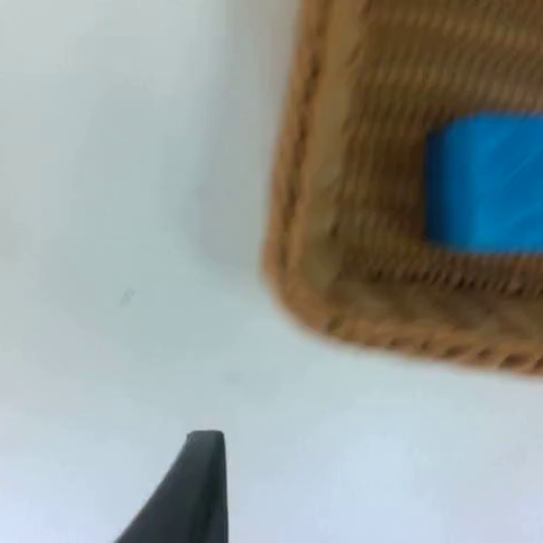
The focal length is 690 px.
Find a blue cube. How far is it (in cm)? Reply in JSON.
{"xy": [515, 180], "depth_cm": 24.6}
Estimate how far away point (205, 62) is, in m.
0.298
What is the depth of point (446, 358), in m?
0.250
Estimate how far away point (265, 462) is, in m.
0.309
